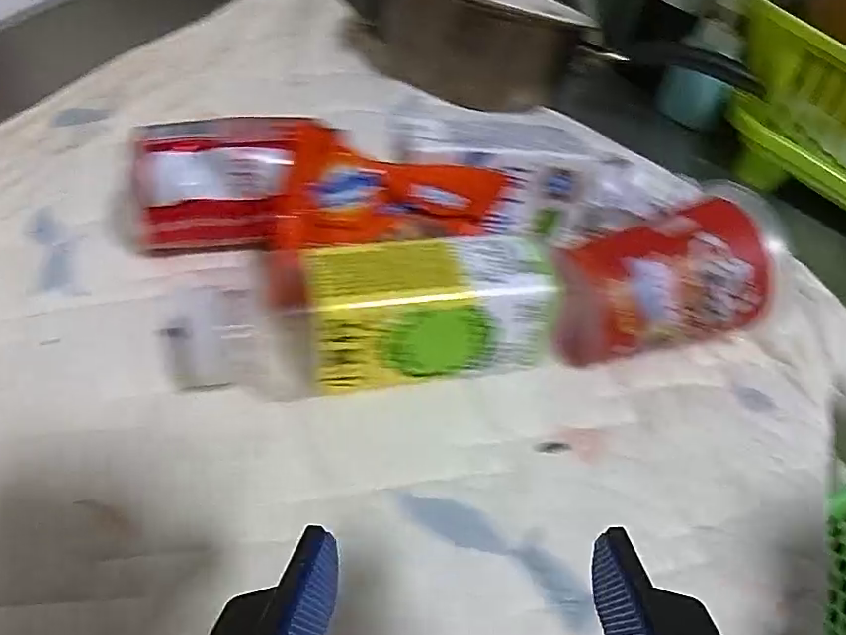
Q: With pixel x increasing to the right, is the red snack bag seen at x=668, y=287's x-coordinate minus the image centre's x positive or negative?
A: positive
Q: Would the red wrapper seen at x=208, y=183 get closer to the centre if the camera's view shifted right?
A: no
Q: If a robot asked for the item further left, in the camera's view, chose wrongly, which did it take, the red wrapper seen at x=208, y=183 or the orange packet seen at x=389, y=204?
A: the orange packet
